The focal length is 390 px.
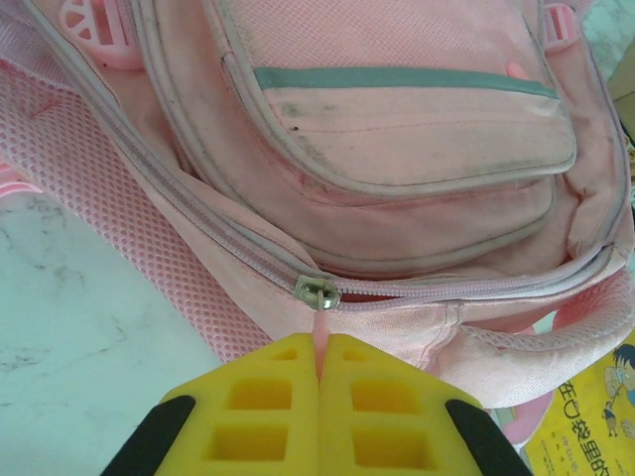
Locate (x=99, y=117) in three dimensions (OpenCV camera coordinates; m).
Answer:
(-0.075, -0.041, 0.133)

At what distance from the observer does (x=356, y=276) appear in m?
0.155

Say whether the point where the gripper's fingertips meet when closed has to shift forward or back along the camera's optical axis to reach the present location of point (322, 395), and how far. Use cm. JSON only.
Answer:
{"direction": "back", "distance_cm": 3.0}

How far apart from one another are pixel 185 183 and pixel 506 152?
0.532 ft

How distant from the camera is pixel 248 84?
0.147 metres

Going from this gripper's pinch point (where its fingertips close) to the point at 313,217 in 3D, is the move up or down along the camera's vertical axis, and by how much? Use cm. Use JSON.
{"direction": "up", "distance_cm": 3.7}

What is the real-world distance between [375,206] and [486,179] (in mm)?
63

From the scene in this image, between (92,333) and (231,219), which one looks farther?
(92,333)

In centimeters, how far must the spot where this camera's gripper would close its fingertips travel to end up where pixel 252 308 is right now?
5.1

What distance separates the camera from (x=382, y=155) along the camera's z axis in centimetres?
16.5

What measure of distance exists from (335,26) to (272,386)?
16.1 centimetres

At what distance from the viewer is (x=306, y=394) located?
0.066 meters

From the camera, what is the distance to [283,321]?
13.6cm

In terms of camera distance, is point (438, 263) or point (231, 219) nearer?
point (231, 219)

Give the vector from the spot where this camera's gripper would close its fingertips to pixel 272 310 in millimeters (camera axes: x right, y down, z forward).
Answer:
(-16, -4, 39)

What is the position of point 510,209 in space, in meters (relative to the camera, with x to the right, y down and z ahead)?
(0.101, -0.014, 0.202)

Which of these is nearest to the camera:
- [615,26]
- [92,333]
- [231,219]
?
[231,219]

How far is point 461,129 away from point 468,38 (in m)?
0.068

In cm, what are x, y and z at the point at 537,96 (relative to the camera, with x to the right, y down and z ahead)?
(13.3, -8.4, 23.1)

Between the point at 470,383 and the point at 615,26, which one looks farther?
the point at 615,26

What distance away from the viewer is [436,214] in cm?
17.8

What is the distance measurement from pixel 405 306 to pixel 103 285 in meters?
0.140

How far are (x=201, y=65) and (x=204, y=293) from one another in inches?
3.48

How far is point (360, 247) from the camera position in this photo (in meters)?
0.158

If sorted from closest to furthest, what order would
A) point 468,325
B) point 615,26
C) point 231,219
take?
point 231,219 < point 468,325 < point 615,26

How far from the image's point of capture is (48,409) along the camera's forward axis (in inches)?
6.46

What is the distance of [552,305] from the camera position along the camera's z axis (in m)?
0.173
